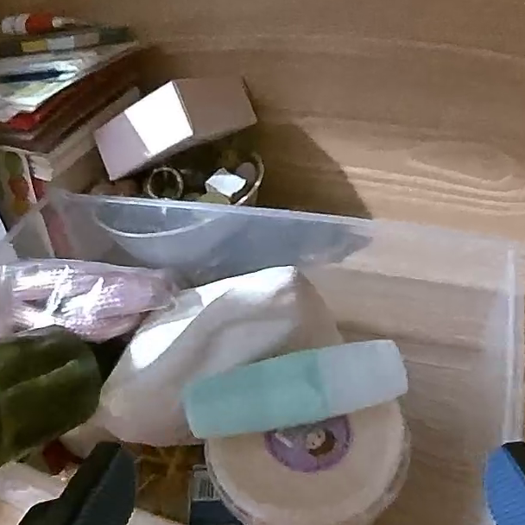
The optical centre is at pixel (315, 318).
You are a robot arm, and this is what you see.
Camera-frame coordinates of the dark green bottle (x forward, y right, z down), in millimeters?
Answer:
(144, -89, 26)
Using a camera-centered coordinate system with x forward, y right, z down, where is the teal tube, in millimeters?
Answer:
(162, -5, 24)
